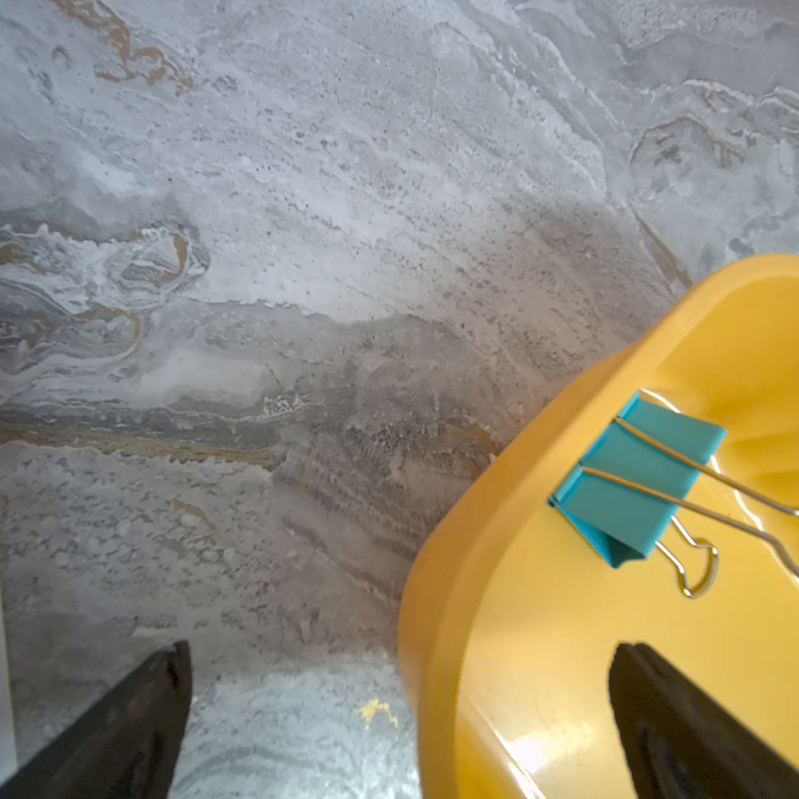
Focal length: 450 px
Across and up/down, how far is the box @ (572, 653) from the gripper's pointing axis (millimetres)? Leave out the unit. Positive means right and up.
55, -46
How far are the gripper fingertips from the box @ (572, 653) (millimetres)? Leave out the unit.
79
